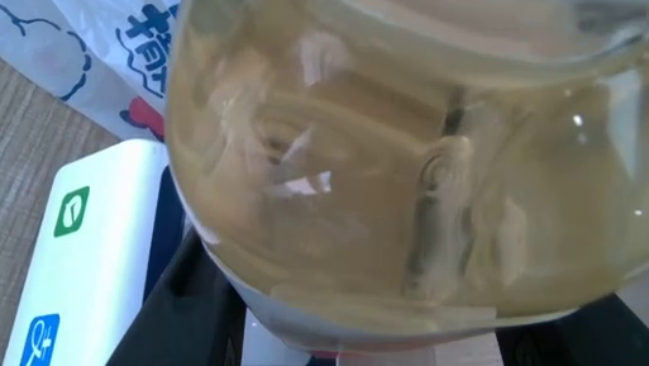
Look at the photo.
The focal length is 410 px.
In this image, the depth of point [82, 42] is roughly 165 millimeters.
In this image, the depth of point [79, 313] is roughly 118 millimeters.
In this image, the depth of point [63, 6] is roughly 159 millimeters.
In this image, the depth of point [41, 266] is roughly 136 millimeters.
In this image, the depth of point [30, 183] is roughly 155 millimeters.
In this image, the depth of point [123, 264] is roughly 121 millimeters.
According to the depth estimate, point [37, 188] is 156 millimeters from the camera.
